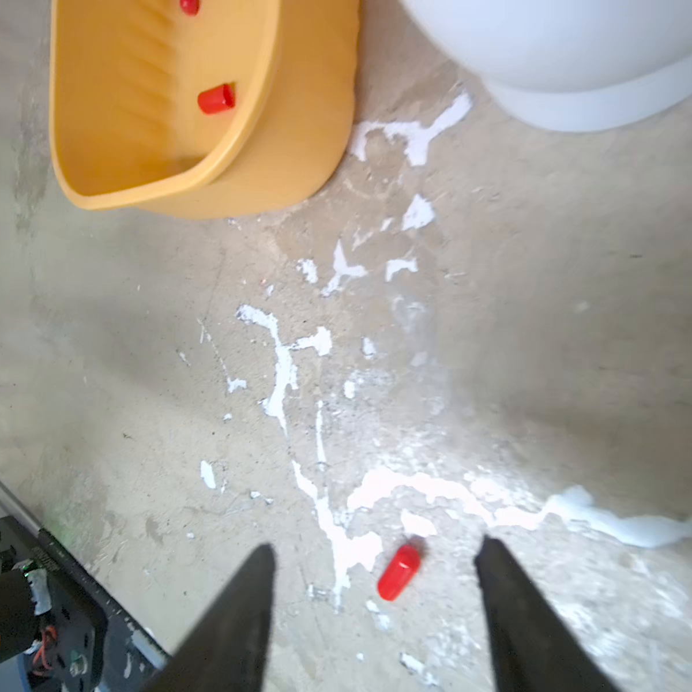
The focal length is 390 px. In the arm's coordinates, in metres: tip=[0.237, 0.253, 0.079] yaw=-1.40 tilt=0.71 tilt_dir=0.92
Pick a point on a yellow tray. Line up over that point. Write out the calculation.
Yellow tray: at (142, 152)
Spot straight below the gripper: (469, 484)
Gap right in the image ≈ -0.189 m
Gap up in the image ≈ 0.161 m
Image right, in the arm's axes = (cos(yaw), sin(yaw)) = (cos(-1.40), sin(-1.40)) = (0.170, -0.985)
Image up, in the arm's axes = (-sin(yaw), cos(yaw)) = (0.985, 0.170)
Move = gap right · image right + gap up · image up = -0.189 · (0.170, -0.985) + 0.161 · (0.985, 0.170) = (0.126, 0.214) m
Target = tip + move = (0.237, 0.253) + (0.126, 0.214) = (0.363, 0.467) m
Distance to move = √(0.126² + 0.214²) = 0.248 m
Lined up before the move (within 0.02 m)? 0.248 ≥ 0.02, so no
